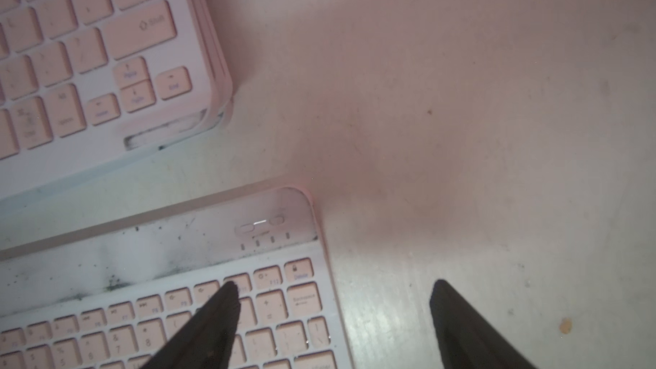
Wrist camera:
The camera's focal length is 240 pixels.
[INFO] left-right and up-down from the gripper axis to the white keyboard at 116,78: 9.1 centimetres to the left / 7.0 centimetres up
[INFO] the white keyboard at 116,78 forward distance from tips along the gripper's pointing direction: 4.0 centimetres
